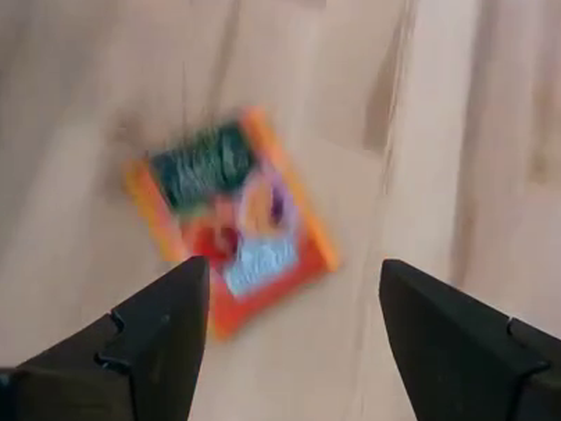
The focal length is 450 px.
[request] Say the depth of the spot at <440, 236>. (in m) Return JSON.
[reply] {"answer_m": 0.219}
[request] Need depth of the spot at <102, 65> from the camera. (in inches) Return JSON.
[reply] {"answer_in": 6.8}
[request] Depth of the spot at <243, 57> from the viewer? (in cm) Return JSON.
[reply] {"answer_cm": 19.5}
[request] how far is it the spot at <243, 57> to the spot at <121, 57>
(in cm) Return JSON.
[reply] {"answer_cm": 5.1}
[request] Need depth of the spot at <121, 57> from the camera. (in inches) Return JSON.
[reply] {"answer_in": 7.0}
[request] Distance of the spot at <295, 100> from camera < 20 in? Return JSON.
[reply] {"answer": true}
